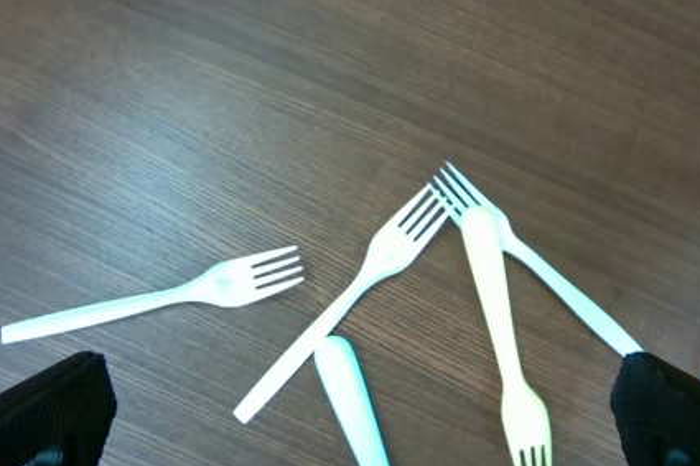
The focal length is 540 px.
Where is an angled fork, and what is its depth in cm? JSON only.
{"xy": [241, 280], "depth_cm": 30.9}
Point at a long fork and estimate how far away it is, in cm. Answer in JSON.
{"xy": [409, 229], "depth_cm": 32.8}
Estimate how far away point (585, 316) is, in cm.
32.2
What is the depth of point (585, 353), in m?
0.320
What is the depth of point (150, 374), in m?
0.294
